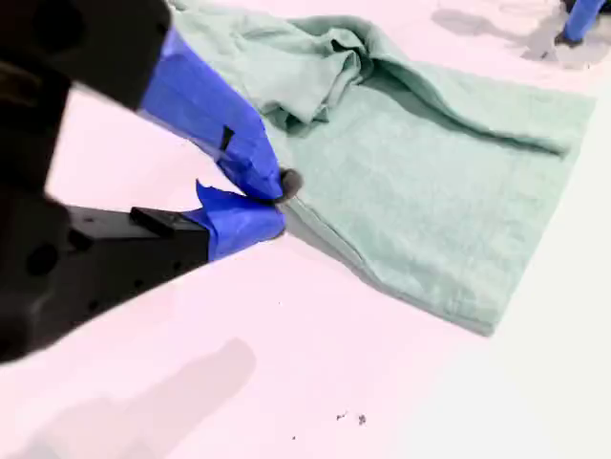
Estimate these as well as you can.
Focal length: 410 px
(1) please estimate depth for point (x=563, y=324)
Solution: The camera is 166 mm from point (x=563, y=324).
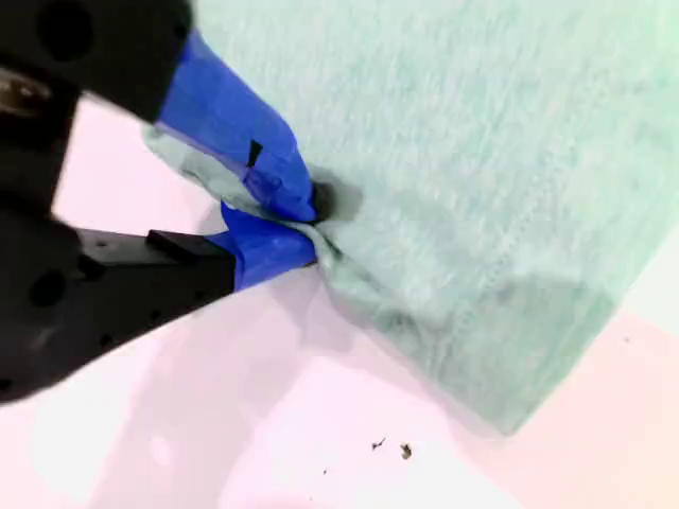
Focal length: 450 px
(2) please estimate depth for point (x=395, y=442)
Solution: The camera is 124 mm from point (x=395, y=442).
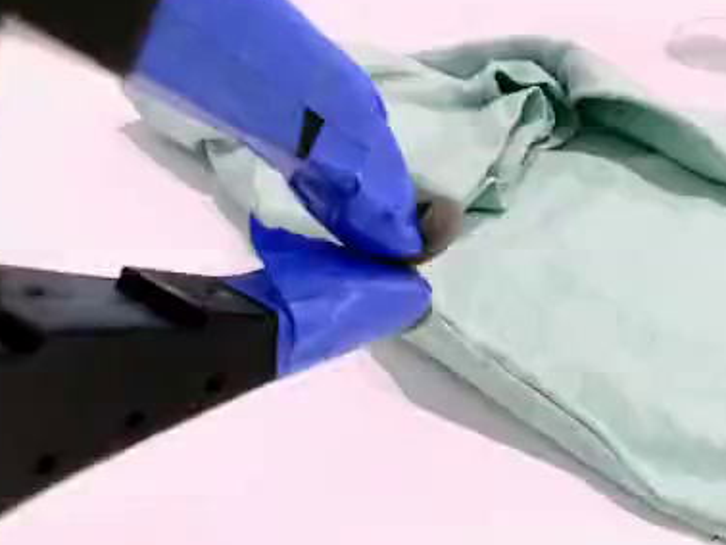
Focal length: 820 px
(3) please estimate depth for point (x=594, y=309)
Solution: The camera is 193 mm from point (x=594, y=309).
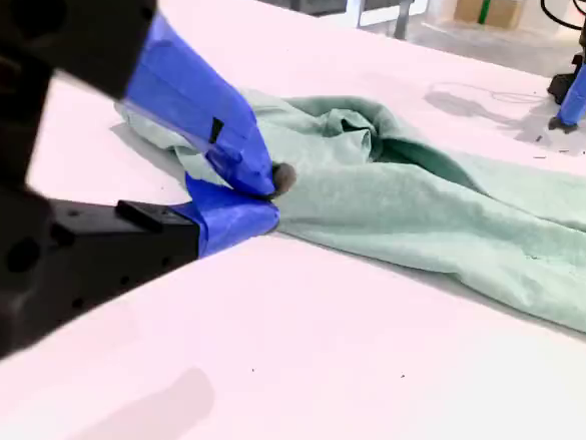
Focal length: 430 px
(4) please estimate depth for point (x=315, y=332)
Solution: The camera is 164 mm from point (x=315, y=332).
